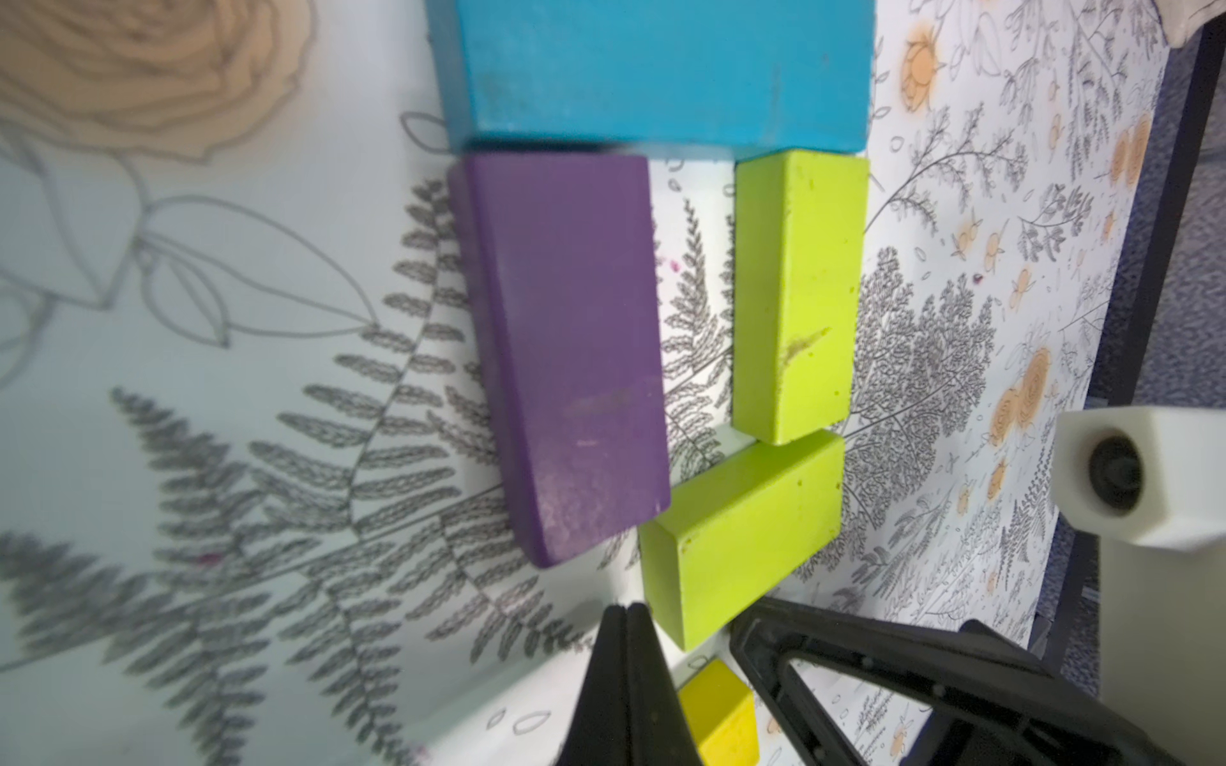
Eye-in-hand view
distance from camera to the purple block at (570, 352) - 66 mm
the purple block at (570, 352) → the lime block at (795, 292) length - 55 mm
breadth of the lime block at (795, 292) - 31 mm
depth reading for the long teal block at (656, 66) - 65 mm
